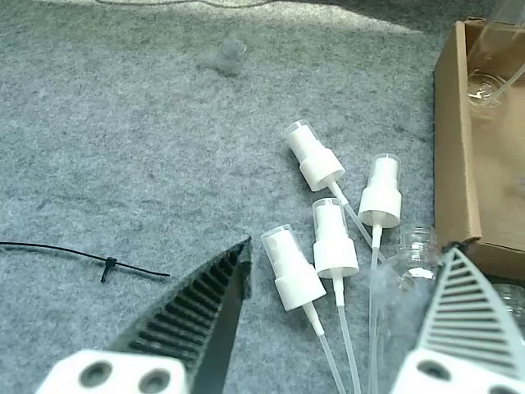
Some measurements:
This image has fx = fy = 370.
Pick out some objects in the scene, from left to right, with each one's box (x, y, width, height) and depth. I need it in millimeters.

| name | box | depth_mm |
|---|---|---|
| black cable tie | [101, 257, 16, 25] | 206 |
| clear plastic bottle | [215, 37, 32, 39] | 278 |
| clear plastic cap | [261, 224, 47, 54] | 193 |
| white spray pump | [261, 225, 84, 169] | 185 |
| clear plastic cap | [285, 120, 39, 43] | 225 |
| white spray pump | [285, 120, 87, 127] | 215 |
| clear plastic cap | [313, 198, 35, 43] | 205 |
| white spray pump | [313, 198, 48, 196] | 193 |
| white spray pump | [358, 153, 44, 241] | 203 |
| clear plastic cap | [368, 153, 32, 37] | 216 |
| clear plastic bottle | [372, 224, 67, 168] | 190 |
| clear plastic cap | [400, 224, 37, 26] | 193 |
| cardboard box | [435, 20, 90, 258] | 239 |
| clear plastic bottle | [468, 0, 57, 107] | 248 |

